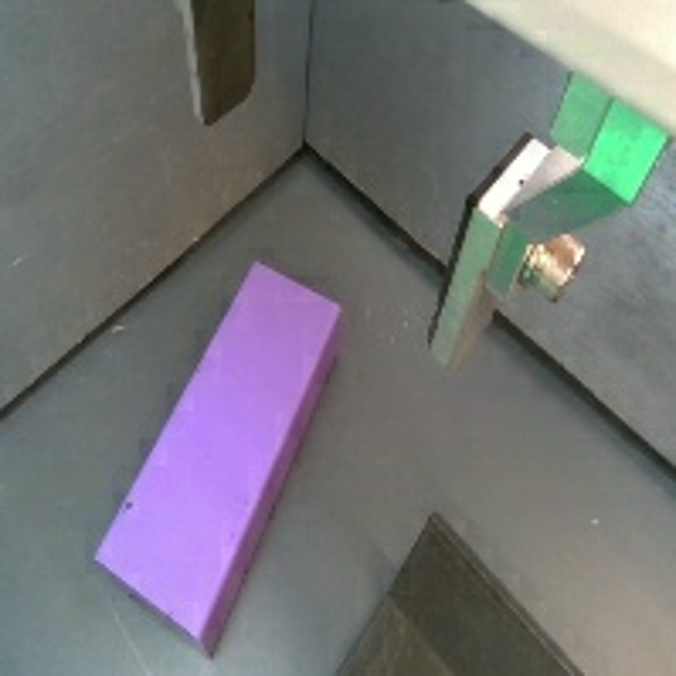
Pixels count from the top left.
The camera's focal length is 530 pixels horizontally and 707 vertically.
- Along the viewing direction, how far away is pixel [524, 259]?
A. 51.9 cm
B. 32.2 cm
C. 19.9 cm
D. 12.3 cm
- D. 12.3 cm
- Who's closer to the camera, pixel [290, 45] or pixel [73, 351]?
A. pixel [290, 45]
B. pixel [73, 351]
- B. pixel [73, 351]
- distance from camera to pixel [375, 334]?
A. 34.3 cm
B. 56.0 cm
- A. 34.3 cm
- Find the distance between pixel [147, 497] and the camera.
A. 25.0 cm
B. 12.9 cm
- A. 25.0 cm
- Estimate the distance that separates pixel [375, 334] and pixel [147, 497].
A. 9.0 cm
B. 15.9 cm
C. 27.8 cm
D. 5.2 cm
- B. 15.9 cm
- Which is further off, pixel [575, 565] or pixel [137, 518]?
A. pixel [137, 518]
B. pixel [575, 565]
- B. pixel [575, 565]
